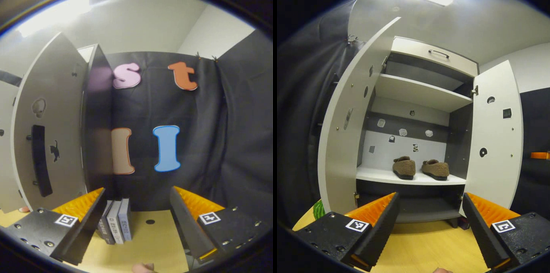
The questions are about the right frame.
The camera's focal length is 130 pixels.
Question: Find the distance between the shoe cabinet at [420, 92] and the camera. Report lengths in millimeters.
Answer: around 581 mm

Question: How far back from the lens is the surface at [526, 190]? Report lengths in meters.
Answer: around 0.675 m

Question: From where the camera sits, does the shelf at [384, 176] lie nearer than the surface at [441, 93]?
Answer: yep

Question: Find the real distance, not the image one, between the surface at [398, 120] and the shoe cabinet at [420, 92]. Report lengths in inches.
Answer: around 8.9 in

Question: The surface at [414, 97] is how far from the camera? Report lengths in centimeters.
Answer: around 65.1 cm

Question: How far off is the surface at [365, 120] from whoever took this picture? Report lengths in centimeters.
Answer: around 57.8 cm

